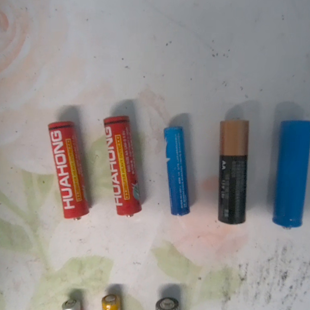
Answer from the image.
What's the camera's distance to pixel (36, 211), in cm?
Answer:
Around 15.7 centimeters.
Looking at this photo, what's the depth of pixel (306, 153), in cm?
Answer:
Depth: 12.9 centimeters.
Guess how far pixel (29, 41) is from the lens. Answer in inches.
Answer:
The camera is 5.9 inches from pixel (29, 41).
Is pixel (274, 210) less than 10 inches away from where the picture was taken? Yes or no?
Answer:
yes
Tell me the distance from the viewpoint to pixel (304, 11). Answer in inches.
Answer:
Estimated at 5.4 inches.
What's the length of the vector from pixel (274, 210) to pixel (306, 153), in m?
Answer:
They're about 0.030 meters apart.
